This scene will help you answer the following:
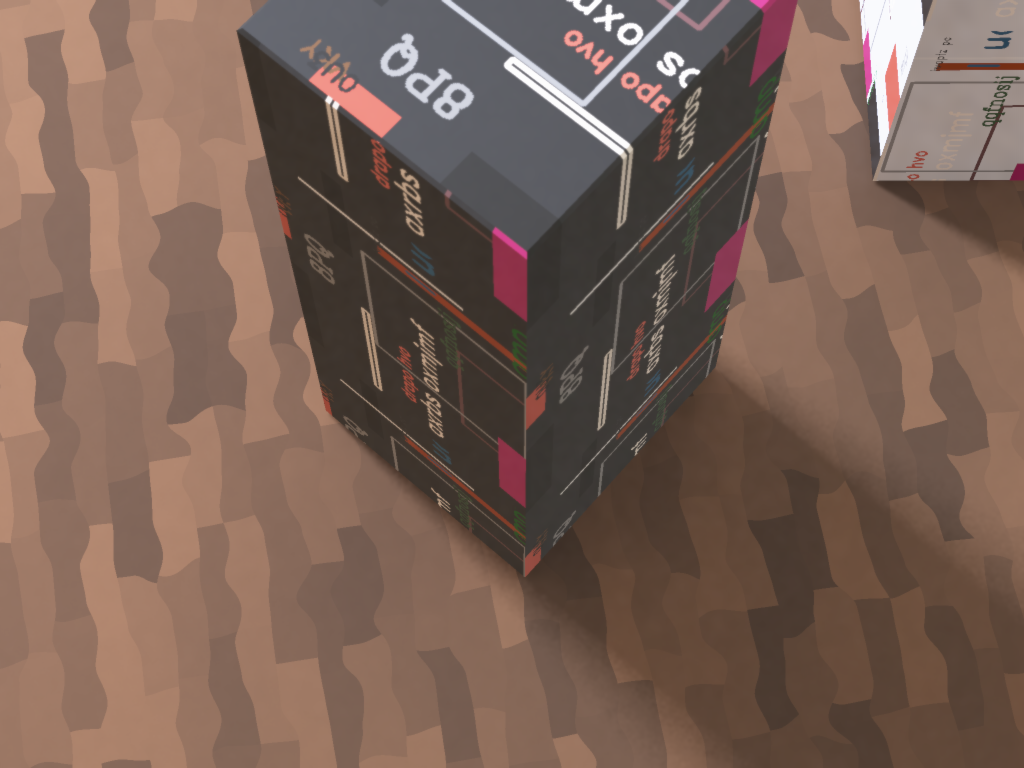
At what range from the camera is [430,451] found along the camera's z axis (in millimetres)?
504

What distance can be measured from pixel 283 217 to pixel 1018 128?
0.209 m

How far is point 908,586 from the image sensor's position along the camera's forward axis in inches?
20.94

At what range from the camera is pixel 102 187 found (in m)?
0.575

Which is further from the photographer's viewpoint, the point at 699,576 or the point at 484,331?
the point at 699,576

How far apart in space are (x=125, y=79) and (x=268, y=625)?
16.3 centimetres

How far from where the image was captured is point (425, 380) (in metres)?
0.461

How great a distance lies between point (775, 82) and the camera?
41.5 cm

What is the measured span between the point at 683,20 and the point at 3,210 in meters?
0.259

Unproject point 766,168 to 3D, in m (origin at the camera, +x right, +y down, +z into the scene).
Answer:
(0.069, -0.059, 0.576)

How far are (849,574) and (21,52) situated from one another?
10.59 inches

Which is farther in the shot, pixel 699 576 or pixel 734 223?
pixel 699 576

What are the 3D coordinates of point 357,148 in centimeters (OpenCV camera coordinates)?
(-2.8, -4.2, 37.8)

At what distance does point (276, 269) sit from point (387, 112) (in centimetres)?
20.1

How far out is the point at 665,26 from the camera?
375 mm

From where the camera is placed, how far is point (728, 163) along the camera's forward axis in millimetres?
426

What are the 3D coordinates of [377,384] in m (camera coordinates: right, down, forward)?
(-0.031, 0.000, 0.492)

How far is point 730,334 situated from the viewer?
558mm

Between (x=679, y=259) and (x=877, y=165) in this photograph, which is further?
(x=877, y=165)

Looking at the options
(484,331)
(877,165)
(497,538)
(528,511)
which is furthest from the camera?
(877,165)

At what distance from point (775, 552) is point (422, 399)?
0.113m

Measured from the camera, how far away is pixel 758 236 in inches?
22.38

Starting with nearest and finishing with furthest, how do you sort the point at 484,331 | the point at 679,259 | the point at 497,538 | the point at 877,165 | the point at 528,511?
the point at 484,331 → the point at 679,259 → the point at 528,511 → the point at 497,538 → the point at 877,165
